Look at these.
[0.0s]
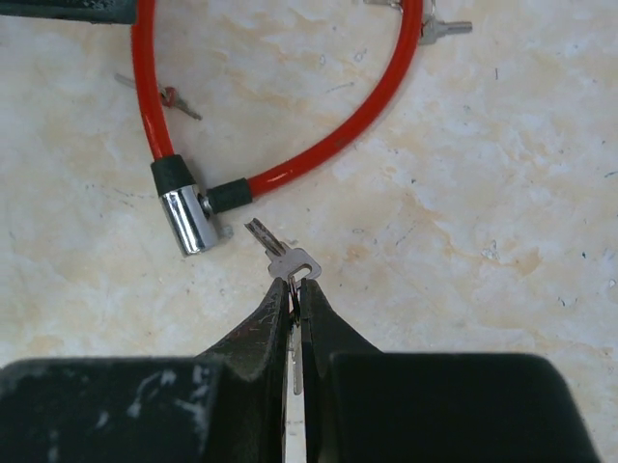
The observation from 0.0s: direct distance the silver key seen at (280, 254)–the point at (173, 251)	120 mm.
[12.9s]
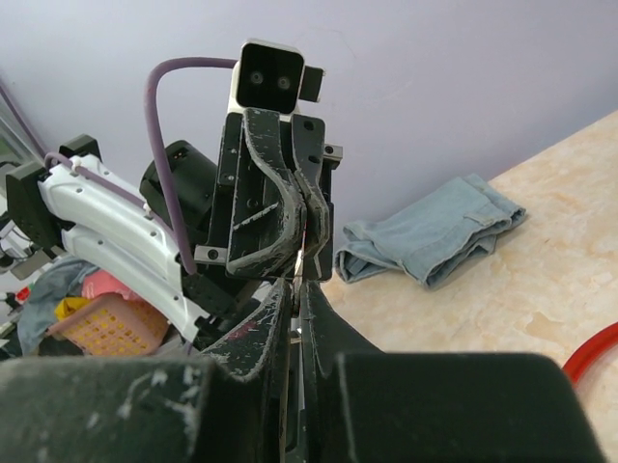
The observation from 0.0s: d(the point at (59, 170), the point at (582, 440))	292 mm.
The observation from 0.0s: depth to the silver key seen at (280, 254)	154 mm.
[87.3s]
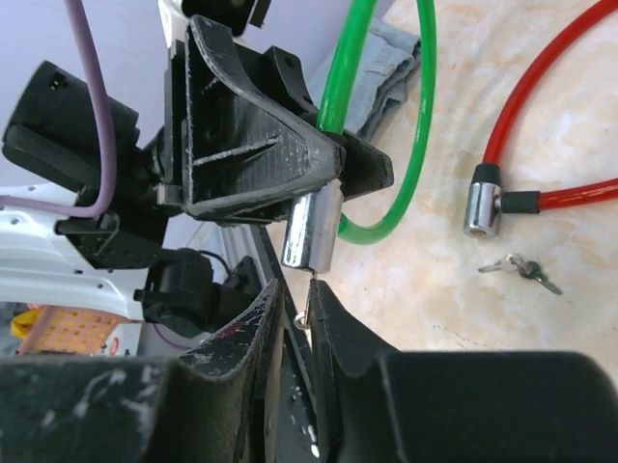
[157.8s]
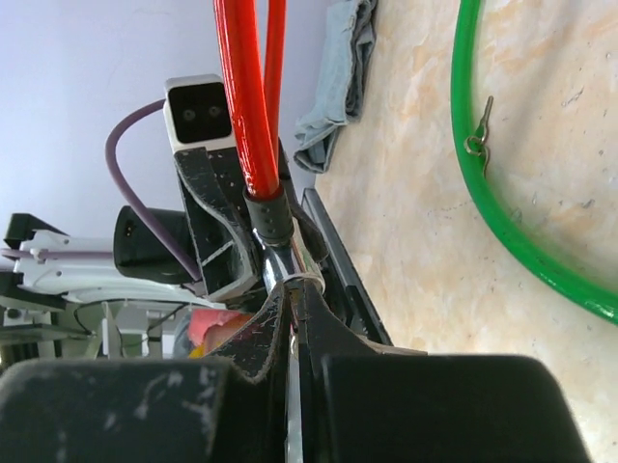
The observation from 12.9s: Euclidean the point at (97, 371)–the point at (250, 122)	201 mm.
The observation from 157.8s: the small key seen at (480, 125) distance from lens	249 mm.
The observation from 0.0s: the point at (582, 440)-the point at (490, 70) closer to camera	The point at (582, 440).
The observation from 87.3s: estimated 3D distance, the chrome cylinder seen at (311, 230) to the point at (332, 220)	10 mm.
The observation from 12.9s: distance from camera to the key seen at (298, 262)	165 mm.
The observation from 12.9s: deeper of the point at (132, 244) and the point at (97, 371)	The point at (132, 244).
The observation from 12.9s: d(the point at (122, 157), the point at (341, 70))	426 mm.
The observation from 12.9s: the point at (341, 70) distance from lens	627 mm.
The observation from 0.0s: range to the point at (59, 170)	247 mm.
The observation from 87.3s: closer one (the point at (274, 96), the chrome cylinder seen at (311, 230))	The chrome cylinder seen at (311, 230).
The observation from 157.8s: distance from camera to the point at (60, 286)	425 mm.
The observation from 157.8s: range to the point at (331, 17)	575 mm.
